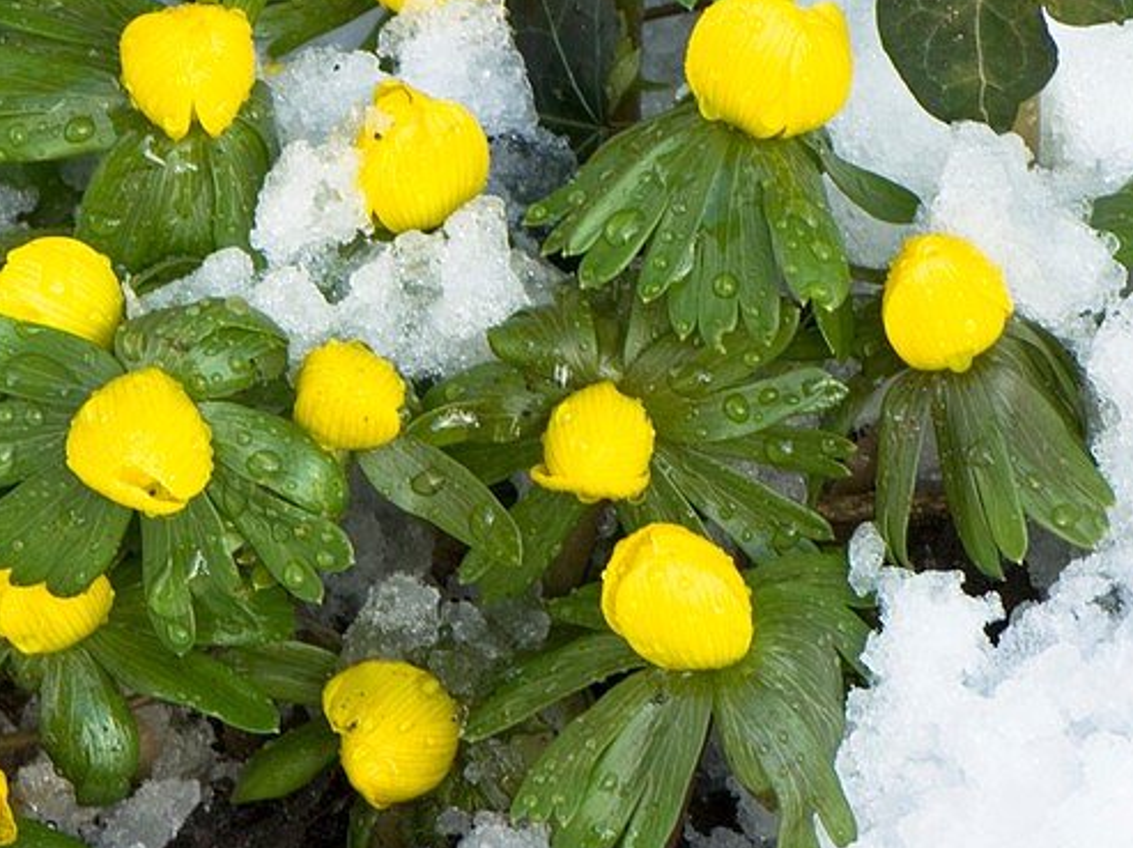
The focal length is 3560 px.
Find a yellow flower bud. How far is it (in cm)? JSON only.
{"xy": [771, 60], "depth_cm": 42.8}
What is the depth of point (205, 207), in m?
0.46
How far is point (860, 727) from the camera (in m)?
0.45
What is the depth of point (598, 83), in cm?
48.8
